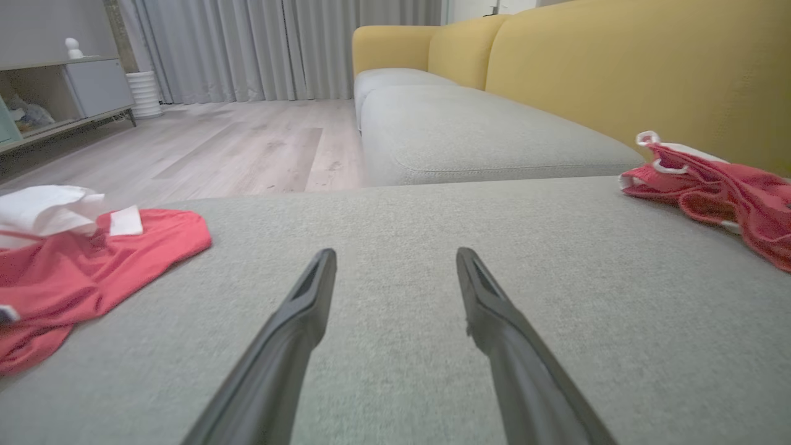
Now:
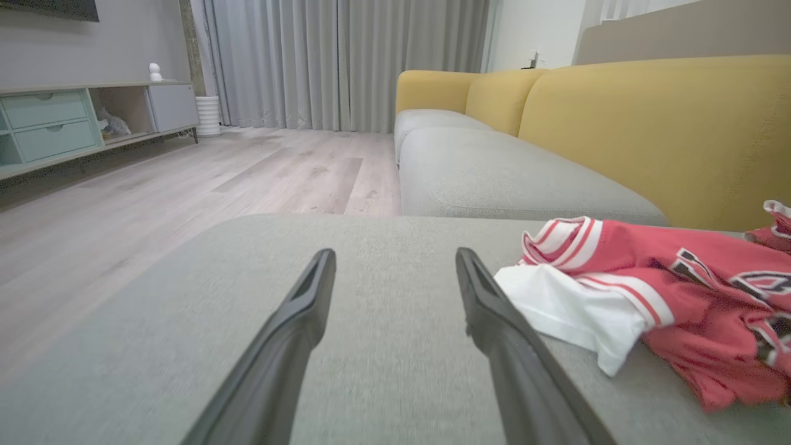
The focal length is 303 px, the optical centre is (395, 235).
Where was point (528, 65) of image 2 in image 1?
[490, 12]
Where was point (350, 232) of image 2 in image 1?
[286, 215]
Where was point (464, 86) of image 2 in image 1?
[424, 41]
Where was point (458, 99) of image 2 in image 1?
[419, 55]
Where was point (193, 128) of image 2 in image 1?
[128, 110]
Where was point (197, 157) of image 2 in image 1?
[136, 142]
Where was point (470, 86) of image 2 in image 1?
[431, 39]
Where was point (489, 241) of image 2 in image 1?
[464, 211]
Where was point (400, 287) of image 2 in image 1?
[349, 289]
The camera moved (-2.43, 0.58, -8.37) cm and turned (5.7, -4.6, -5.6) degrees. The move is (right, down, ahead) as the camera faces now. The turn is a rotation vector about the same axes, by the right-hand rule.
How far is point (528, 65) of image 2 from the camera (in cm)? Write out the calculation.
Same point in image 1: (490, 12)
Lens distortion: small
Corrected for the turn = (490, 12) rotated by (-5.7, 4.6, 5.6) degrees = (530, 60)
Parallax in y = 60 − 65 = -5 px, too small to triangulate
Depth by eye ≈ 218.3 cm
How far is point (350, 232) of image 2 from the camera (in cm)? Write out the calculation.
Same point in image 1: (286, 215)
Lens distortion: small
Corrected for the turn = (286, 215) rotated by (-5.7, 4.6, 5.6) degrees = (314, 236)
Parallax in x = 314 − 350 = -36 px
Pixels from centre = 314 − 395 = -81 px
Depth = (focal length × move right − pixels from centre × move ahead) ÷ parallax = (303 × (-2.43) − (-81) × (-8.37)) ÷ (-36) = (-736.29 − 677.97) ÷ (-36) = -1414.26 ÷ (-36) = 39.3 cm
